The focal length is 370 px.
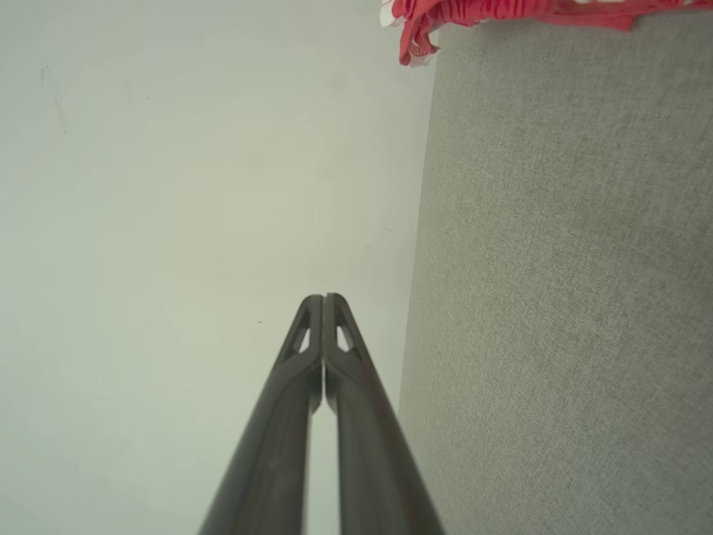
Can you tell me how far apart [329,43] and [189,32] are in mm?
183

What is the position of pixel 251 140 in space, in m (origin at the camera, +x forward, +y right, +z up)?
(0.519, -0.150, 0.181)

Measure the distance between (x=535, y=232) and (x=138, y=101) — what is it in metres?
0.52

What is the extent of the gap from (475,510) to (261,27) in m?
0.60

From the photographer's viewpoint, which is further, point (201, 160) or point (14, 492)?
point (14, 492)

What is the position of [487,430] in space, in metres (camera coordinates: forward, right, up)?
(0.261, 0.097, -0.120)

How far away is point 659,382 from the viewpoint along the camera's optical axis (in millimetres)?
141

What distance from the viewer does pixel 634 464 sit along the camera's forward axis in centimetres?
15.0

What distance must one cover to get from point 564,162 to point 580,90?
34 millimetres

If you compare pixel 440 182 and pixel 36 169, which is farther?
pixel 36 169

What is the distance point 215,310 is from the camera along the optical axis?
583 mm

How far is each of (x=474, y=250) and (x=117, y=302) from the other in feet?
1.81

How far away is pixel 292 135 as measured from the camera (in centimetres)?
52.7

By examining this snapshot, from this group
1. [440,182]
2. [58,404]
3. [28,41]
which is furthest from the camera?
[58,404]

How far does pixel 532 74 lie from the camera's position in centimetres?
22.3

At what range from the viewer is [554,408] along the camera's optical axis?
19.6cm

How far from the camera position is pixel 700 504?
124 millimetres

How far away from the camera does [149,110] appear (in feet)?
1.60

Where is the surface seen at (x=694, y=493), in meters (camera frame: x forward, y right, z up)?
(0.126, 0.125, -0.083)

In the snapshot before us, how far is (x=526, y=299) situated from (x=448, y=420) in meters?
0.17

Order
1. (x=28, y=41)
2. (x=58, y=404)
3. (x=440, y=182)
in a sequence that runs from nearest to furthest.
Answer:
1. (x=440, y=182)
2. (x=28, y=41)
3. (x=58, y=404)

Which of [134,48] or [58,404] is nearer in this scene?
[134,48]

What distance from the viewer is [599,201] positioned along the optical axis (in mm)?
172
